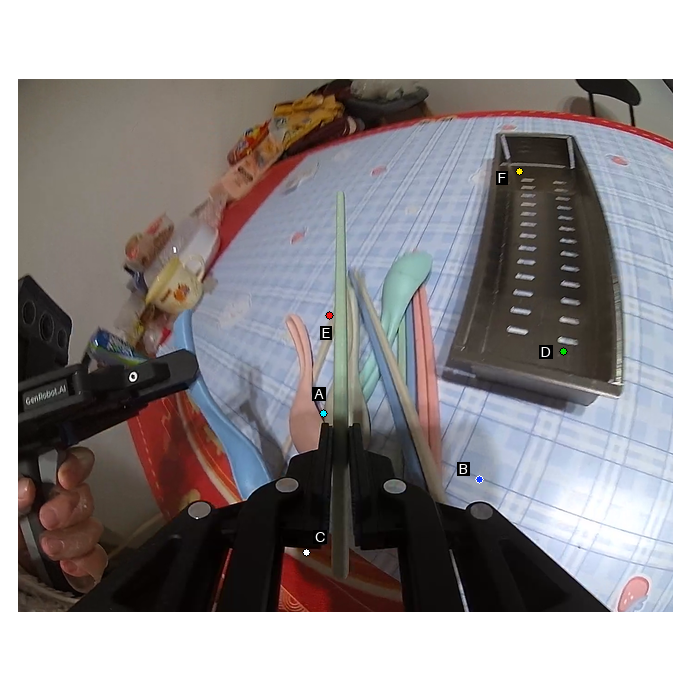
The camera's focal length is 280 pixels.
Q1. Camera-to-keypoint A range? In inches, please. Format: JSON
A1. {"answer_in": 8.2}

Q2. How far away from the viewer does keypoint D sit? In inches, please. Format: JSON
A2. {"answer_in": 5.5}

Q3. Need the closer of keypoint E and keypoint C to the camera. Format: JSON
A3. {"answer": "keypoint C"}

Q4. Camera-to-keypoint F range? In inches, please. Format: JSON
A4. {"answer_in": 8.9}

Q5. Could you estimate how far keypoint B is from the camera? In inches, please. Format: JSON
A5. {"answer_in": 5.3}

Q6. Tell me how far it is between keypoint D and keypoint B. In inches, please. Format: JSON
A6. {"answer_in": 3.7}

